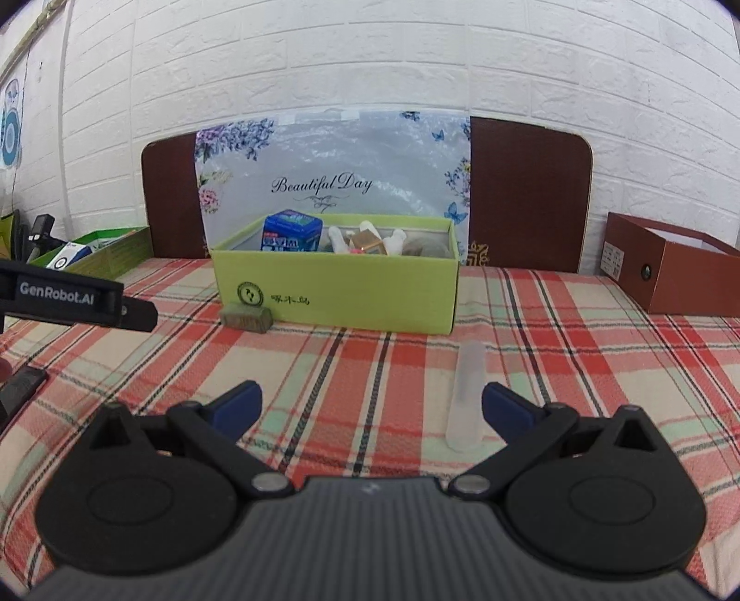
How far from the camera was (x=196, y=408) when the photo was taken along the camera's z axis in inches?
3.31

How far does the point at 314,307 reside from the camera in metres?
0.369

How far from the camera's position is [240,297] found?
0.382 m

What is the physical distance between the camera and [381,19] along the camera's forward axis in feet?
1.363

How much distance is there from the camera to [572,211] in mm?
479

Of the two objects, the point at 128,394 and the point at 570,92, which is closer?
the point at 128,394

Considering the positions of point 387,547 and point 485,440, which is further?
point 485,440

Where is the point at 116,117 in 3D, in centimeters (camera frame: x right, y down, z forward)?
(-57.7, -41.4, 53.5)

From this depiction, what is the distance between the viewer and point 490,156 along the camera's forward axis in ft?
1.544

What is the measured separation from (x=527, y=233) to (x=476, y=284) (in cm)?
14.1

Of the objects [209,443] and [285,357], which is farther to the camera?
[285,357]

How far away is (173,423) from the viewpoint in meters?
0.074

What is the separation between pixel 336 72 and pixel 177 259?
1.532 ft

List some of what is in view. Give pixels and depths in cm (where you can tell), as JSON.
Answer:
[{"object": "brown box", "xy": [671, 264]}, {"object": "small olive block", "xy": [246, 318], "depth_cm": 36.4}, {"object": "clear plastic tube", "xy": [467, 398]}]

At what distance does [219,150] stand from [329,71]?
23.3 centimetres

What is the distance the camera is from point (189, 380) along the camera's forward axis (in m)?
0.292

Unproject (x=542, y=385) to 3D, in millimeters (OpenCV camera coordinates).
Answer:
(157, 78, 279)

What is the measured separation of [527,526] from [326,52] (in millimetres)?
610
